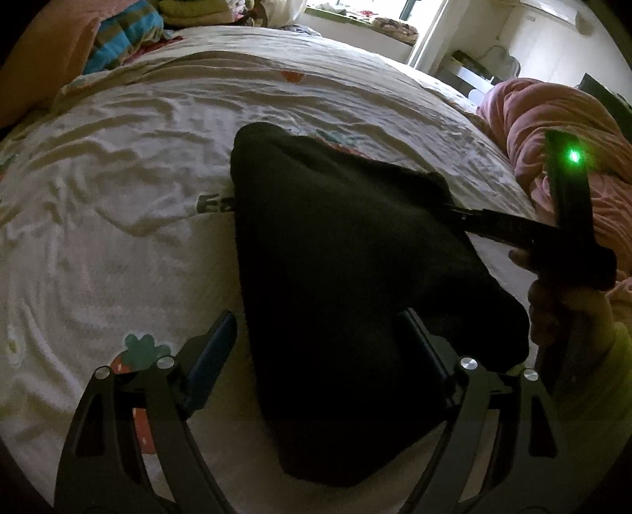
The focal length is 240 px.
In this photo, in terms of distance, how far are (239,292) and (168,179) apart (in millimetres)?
130

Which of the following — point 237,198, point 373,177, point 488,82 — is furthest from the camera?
point 488,82

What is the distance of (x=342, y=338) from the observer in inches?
4.03

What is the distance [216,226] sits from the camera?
0.175 metres

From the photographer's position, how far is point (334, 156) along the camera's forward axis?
0.627 ft

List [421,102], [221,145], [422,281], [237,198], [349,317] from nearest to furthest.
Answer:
[349,317] < [422,281] < [237,198] < [221,145] < [421,102]

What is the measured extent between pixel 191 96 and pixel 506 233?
0.408 m

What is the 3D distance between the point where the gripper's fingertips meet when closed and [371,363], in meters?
0.045

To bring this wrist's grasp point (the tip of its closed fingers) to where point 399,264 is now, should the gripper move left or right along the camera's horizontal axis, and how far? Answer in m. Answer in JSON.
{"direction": "right", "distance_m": 0.048}

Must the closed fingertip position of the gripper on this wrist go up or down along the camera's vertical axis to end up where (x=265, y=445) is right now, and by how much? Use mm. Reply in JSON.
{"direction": "down", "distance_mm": 70}

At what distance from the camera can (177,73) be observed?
0.296 metres

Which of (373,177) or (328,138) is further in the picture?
(328,138)

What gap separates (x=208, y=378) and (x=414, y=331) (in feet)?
0.277

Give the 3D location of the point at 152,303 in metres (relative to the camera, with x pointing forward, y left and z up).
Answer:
(0.131, 0.107, -0.033)

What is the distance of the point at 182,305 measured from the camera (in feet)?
0.447

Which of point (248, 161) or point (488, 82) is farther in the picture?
point (488, 82)

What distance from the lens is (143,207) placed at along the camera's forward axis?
0.542 feet

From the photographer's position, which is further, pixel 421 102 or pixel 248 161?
pixel 421 102

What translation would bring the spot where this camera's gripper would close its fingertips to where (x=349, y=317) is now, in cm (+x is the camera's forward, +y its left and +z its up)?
(-2.2, -1.6, 0.5)

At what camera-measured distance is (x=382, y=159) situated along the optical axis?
28.9 cm

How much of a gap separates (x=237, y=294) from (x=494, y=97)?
0.974 metres

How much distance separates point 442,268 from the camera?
0.136m

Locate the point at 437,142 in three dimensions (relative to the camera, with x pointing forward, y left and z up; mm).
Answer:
(388, -233, 210)

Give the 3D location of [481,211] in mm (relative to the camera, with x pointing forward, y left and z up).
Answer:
(152, -126, 31)

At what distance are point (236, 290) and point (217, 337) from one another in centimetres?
6.6

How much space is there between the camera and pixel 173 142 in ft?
0.697

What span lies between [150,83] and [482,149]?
75.6cm
